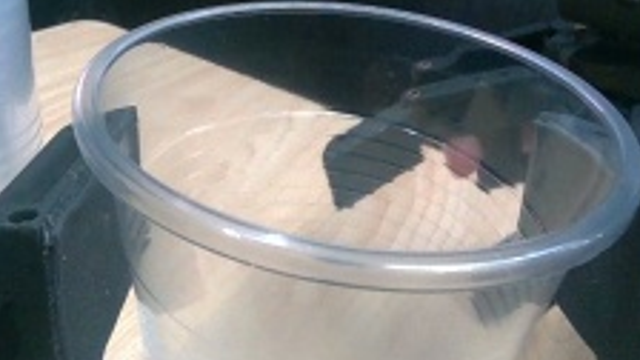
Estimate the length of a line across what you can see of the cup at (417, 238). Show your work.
True size ≈ 5.6 cm
Opposite edges: (124, 238), (612, 238)
Apparent size = 612 - 124 = 488 px
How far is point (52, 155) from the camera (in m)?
0.09
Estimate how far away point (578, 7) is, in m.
0.20
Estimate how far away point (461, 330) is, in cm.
6.8
